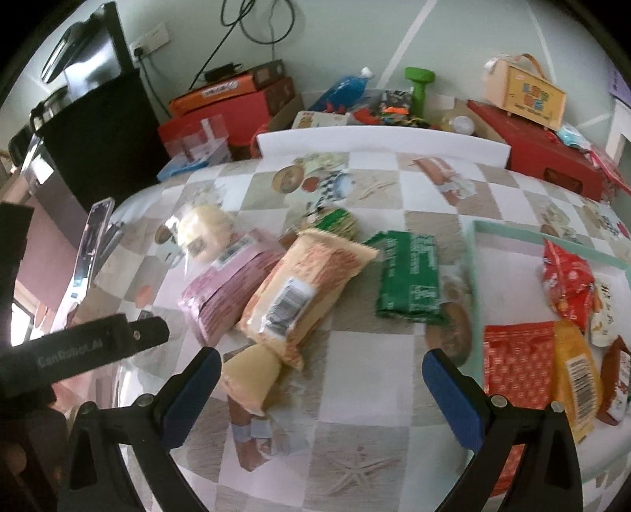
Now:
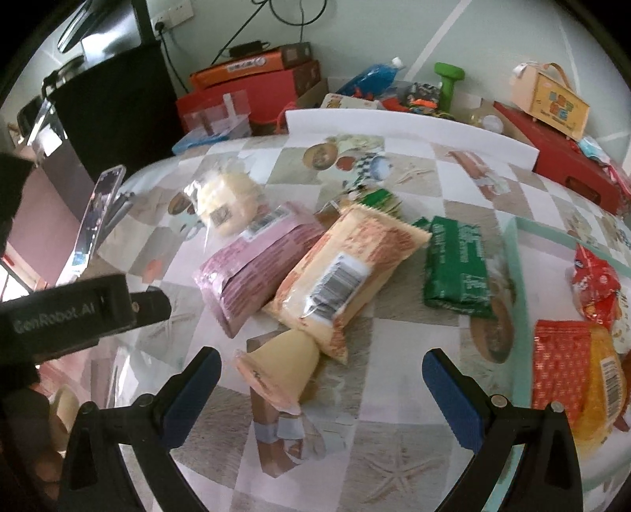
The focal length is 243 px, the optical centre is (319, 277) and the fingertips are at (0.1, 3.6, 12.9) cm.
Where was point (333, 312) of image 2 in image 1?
[285, 329]
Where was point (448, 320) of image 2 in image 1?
[404, 328]
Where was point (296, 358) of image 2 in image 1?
[257, 368]
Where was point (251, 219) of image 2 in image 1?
[224, 246]
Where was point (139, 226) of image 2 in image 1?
[130, 255]
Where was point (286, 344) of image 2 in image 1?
[250, 357]
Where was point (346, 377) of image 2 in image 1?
[305, 383]
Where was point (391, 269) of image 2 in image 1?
[339, 286]
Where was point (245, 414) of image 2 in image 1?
[224, 417]
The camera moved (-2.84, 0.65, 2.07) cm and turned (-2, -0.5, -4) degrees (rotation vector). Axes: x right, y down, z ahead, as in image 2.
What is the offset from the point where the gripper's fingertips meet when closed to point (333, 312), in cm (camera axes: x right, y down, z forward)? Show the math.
Match in image 1: (285, 329)
Lens distortion: small
With the camera's turn undone = (285, 329) rotated by (2, 0.5, 4) degrees = (284, 318)
Shift in x = 284 - 333 = -49 px
Pixels from centre = 284 - 319 = -35 px
Depth = (focal length * move right - pixels from centre * move ahead) / shift = (243 * (-2.84) - (-35) * 2.07) / (-49) = (-690.12 - (-72.45)) / (-49) = -617.67 / (-49) = 12.6 cm
Right of the camera = (x - centre x) * depth / focal length = (333 - 319) * 12.6 / 243 = 0.7 cm
Down from the camera = (y - centre y) * depth / focal length = (312 - 277) * 12.6 / 243 = 1.8 cm
From the fingertips = (right, down, depth) - fingertips = (0.7, 1.8, 12.6) - (0.1, 3.6, 12.9) = (0.6, -1.8, -0.3) cm
Would the fingertips close on that exact spot? no
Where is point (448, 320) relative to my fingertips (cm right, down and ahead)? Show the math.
Match in image 1: (404, 328)
Lens distortion: too large to triangulate
Depth ~ 14.8 cm
Right of the camera ~ 8.8 cm
Down from the camera ~ 2.9 cm
From the fingertips = (right, down, depth) - fingertips = (8.8, 2.9, 14.8) - (0.1, 3.6, 12.9) = (8.7, -0.7, 1.9) cm
Would the fingertips close on that exact spot? no
